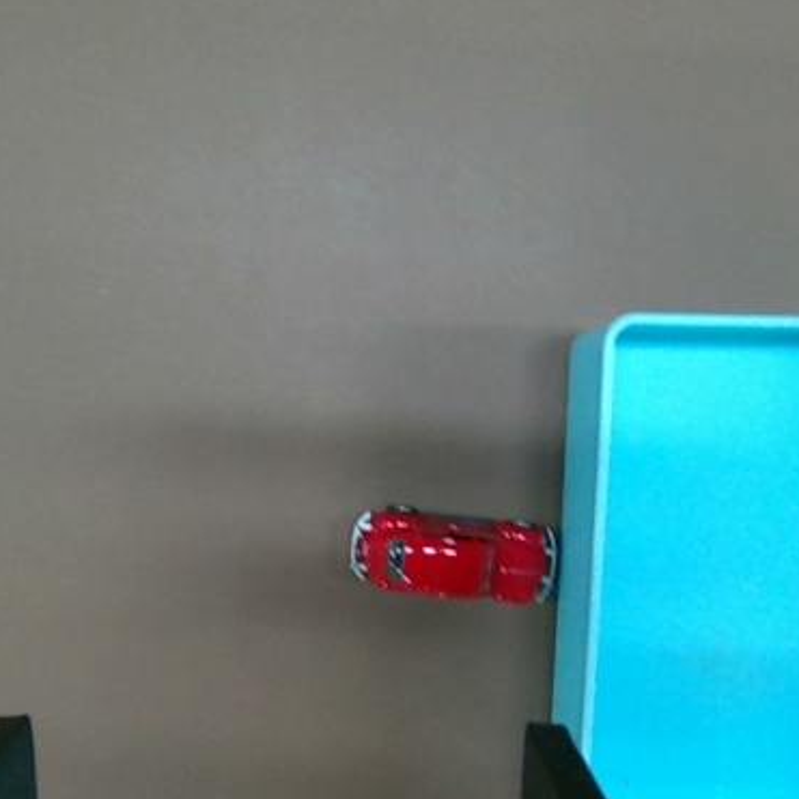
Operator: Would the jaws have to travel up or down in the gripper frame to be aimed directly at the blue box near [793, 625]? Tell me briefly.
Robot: The gripper should go down.
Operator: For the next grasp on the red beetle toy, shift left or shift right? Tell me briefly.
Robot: Right, that's it.
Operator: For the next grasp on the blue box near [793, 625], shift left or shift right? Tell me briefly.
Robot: Right, that's it.
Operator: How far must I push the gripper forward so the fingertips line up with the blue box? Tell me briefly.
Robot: Roughly 0.32 meters.
